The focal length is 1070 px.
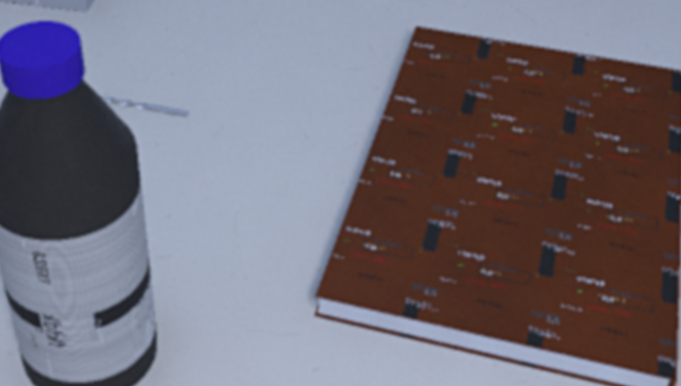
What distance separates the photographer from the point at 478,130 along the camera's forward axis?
591mm

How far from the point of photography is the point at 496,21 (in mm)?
698

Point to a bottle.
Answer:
(68, 222)

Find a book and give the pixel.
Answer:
(521, 212)

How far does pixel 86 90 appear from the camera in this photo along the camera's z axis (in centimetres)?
38.6

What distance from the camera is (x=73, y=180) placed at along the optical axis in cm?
38.3

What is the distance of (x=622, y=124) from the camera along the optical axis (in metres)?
0.600

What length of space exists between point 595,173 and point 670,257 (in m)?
0.065

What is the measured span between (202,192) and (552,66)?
8.80 inches

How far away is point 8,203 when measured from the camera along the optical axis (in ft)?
1.261

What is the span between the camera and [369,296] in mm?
496

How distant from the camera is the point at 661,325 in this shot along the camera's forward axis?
19.41 inches

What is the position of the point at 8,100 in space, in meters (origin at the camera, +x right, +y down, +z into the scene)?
(-0.121, -0.034, 0.379)

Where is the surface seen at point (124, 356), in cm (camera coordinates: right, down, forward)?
(-9.3, 7.0, 45.2)
